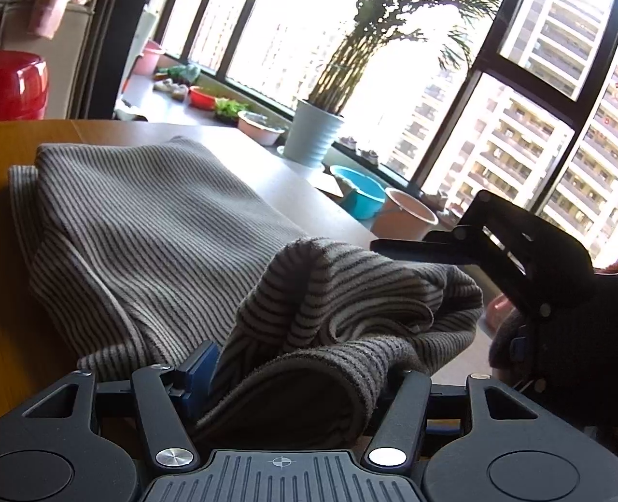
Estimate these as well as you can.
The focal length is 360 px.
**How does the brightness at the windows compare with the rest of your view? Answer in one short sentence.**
The windows are very bright and partly washed out, while the area nearer the camera is darker.

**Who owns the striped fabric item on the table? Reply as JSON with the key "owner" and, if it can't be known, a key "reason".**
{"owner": null, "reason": "The photo can't show who owns the striped fabric item."}

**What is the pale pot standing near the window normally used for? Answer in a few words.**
Holding a growing plant

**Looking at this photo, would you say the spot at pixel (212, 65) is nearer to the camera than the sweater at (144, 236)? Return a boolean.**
False

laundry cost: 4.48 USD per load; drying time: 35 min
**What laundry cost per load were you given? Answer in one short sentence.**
The laundry cost given is 4.48 USD per load.

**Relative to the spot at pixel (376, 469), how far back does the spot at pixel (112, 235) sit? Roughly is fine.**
11 centimetres.

